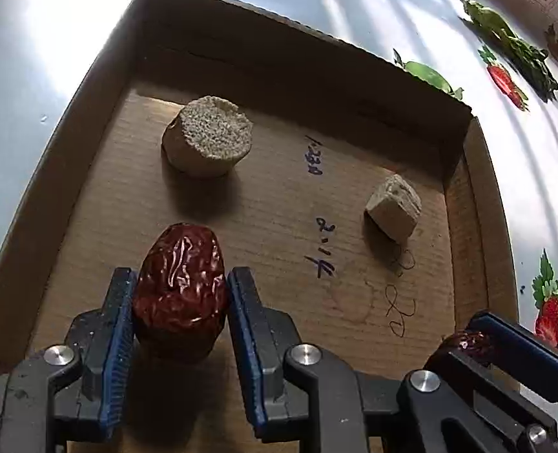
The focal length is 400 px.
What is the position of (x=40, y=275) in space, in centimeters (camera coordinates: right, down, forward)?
(-8.0, 1.9, 11.7)

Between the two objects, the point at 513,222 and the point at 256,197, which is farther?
the point at 513,222

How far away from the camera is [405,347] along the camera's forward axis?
0.573ft

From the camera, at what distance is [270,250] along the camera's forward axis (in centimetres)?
16.4

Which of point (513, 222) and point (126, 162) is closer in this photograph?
point (126, 162)

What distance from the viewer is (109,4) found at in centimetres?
18.5

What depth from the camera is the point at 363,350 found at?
0.540 feet

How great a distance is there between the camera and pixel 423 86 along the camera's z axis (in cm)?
20.6

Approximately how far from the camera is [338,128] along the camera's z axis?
209mm

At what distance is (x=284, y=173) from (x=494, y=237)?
119mm

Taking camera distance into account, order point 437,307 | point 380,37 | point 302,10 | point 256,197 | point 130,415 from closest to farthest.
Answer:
point 130,415
point 256,197
point 437,307
point 302,10
point 380,37

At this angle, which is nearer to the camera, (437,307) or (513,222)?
(437,307)

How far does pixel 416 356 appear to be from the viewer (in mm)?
176

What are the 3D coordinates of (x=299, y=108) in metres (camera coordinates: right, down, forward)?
(0.012, -0.061, 0.203)

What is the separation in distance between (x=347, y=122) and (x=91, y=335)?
176 millimetres

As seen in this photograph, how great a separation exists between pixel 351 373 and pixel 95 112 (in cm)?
12.9

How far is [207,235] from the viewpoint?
0.12 metres

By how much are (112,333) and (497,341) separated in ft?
0.44

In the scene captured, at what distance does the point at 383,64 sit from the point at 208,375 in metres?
0.17

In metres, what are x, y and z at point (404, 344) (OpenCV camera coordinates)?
(0.061, 0.056, 0.175)

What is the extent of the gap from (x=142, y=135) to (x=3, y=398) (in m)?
0.13

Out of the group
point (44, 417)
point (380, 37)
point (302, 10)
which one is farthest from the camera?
point (380, 37)

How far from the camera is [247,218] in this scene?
0.542 feet
